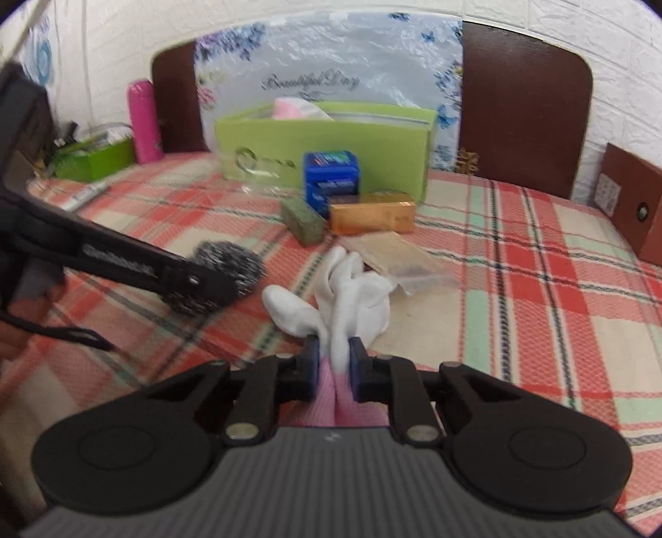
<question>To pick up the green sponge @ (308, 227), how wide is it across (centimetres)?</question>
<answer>2.9</answer>
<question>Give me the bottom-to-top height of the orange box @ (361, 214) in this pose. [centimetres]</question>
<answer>3.1</answer>
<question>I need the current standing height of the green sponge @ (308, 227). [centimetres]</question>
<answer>2.4</answer>
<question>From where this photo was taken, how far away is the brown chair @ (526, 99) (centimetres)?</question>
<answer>32.9</answer>
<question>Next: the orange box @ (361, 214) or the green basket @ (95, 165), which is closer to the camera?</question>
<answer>orange box</answer>
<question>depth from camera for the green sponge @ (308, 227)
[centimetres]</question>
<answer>26.5</answer>
